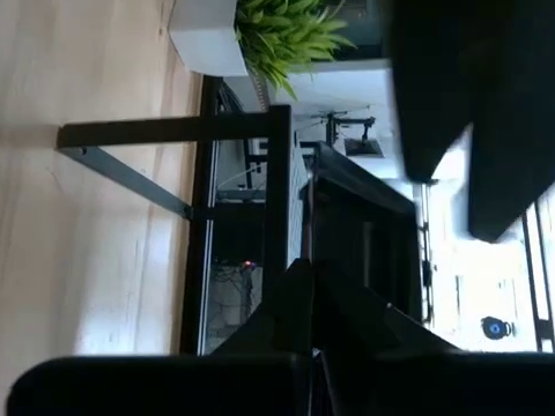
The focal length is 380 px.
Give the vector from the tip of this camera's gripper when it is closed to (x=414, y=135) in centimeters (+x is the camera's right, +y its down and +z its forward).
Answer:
(3.4, -4.3, 1.6)

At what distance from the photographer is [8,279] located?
7.30 inches

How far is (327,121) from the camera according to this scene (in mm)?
3971

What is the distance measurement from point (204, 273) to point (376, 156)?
3.654 m

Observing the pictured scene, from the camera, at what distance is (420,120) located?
4.72 inches

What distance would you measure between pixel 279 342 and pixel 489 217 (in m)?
0.061

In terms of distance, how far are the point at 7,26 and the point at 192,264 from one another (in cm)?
27.8

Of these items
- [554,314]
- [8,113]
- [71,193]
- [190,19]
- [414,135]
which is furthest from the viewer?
[554,314]

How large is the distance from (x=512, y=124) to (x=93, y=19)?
26.8 centimetres

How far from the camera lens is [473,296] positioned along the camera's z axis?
9.489 ft

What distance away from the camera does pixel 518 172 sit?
8.1cm

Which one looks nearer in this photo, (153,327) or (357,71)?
(153,327)

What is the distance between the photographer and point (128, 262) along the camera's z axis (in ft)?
0.973

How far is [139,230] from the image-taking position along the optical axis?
0.313 m

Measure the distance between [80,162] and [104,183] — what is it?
3.0 cm

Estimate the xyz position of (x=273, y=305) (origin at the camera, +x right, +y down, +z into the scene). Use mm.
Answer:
(-1, 19, 74)

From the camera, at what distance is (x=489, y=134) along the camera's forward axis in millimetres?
77

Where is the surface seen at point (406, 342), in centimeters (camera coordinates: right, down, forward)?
(2.1, 2.2, 6.0)

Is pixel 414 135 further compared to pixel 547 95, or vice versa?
pixel 414 135

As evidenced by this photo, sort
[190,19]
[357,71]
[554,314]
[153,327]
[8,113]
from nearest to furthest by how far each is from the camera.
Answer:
[8,113] → [153,327] → [190,19] → [554,314] → [357,71]

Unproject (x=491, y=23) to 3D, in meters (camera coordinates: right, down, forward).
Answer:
(0.041, -0.035, 0.070)

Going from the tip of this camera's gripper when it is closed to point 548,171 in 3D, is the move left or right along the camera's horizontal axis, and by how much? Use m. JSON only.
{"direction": "right", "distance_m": 0.047}

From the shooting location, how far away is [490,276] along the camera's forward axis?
113.63 inches

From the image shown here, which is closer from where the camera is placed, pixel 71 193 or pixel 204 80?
pixel 71 193

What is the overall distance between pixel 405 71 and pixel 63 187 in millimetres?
201

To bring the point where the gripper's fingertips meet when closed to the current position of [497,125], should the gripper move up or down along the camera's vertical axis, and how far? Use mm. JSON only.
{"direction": "up", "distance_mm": 35}

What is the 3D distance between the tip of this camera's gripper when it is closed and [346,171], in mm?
44
